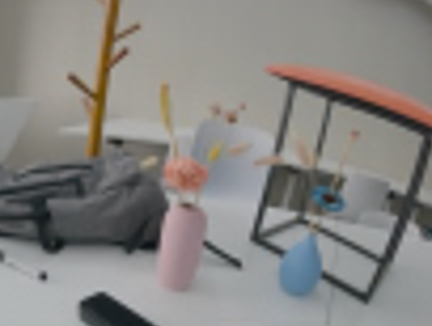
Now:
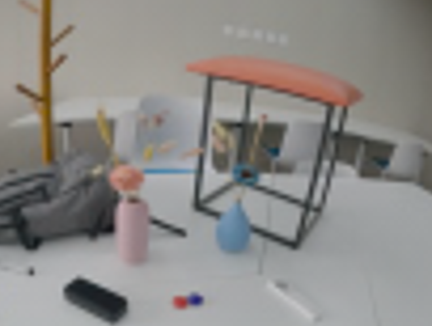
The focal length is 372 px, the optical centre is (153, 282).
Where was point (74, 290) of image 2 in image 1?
[93, 306]
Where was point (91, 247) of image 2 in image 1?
[123, 262]
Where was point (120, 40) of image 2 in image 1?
[185, 64]
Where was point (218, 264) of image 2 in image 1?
[278, 306]
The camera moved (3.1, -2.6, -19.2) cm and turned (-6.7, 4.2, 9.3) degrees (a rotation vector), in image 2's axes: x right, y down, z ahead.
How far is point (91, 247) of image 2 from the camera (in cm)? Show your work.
Same point in image 1: (123, 262)
Lens distortion: small
Corrected for the turn = (123, 262) rotated by (6.7, -4.2, -9.3) degrees = (88, 225)
Disparity in y = 225 − 247 = -22 px
Pixels from centre = 225 − 282 = -57 px
Depth = (focal length × move down − pixels from centre × move ahead) ÷ disparity = (372 × (-2.6) − (-57) × (-19.2)) ÷ (-22) = (-967.2 − 1094.4) ÷ (-22) = -2061.6 ÷ (-22) = 93.7 cm
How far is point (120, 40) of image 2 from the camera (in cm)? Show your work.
Same point in image 1: (185, 64)
Lens distortion: too large to triangulate
Depth by eye ≈ 233.7 cm
